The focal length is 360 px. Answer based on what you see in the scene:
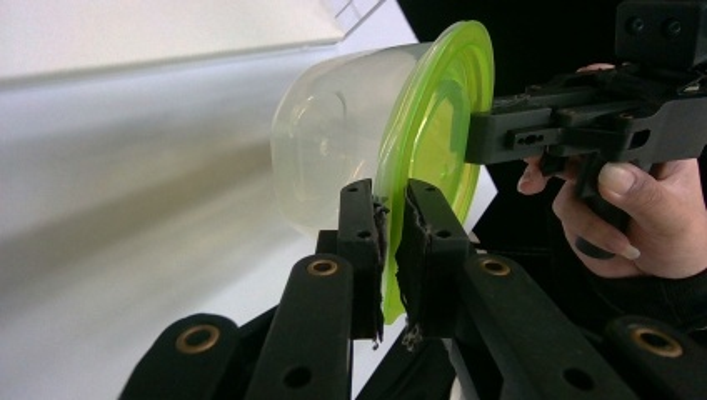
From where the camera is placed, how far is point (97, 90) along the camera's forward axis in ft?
0.655

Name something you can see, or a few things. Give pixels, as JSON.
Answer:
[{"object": "tub", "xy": [334, 140]}]

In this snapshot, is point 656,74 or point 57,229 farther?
point 656,74

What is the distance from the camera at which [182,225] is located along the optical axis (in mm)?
208

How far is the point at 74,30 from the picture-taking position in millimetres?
188

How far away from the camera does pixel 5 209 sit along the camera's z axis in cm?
15.8

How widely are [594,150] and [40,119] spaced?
0.269 m

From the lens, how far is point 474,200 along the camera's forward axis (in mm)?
464

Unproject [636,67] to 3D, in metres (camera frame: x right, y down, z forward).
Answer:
(0.159, -0.075, 0.202)

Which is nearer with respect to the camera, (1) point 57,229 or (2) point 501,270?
(2) point 501,270

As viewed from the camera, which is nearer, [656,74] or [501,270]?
[501,270]

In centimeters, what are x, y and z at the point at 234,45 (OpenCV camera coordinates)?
(-8.6, -11.2, 26.0)

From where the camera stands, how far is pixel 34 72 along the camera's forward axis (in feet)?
0.561

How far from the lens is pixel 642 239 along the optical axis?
8.82 inches

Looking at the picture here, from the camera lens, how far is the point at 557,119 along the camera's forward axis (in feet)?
0.558

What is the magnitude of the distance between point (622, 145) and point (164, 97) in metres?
0.249

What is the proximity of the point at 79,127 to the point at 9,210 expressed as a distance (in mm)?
52

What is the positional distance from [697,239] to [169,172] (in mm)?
317
